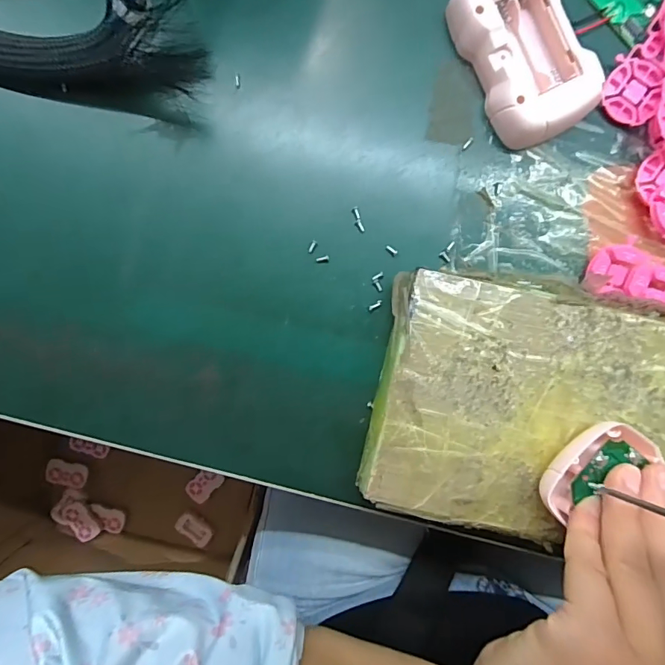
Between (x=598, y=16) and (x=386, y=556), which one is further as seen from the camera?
(x=386, y=556)

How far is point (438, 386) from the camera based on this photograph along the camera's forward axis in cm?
21.7

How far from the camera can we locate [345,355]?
0.239m

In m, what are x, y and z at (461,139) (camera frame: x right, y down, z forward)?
(0.069, -0.103, 0.240)

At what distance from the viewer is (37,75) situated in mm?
224

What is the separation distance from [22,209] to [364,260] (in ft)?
0.628

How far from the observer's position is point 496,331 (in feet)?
0.715

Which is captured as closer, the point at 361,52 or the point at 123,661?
the point at 123,661

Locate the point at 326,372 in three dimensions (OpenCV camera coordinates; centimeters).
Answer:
(-0.4, 2.2, 23.9)

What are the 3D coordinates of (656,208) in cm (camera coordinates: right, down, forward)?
(17.0, -6.5, 23.9)

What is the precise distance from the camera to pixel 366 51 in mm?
244

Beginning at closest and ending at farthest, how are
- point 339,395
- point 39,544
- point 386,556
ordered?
point 339,395, point 386,556, point 39,544

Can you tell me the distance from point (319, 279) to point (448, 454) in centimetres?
11.3

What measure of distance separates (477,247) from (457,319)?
0.165ft

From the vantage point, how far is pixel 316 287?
237mm

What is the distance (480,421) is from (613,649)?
0.318 ft

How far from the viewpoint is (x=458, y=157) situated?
0.241 m

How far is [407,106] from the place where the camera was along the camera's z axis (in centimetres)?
24.2

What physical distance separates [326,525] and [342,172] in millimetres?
272

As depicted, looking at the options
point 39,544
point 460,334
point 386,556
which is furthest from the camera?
point 39,544

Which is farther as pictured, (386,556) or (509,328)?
(386,556)

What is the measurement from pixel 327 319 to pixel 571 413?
5.20 inches

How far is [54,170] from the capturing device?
0.229 meters
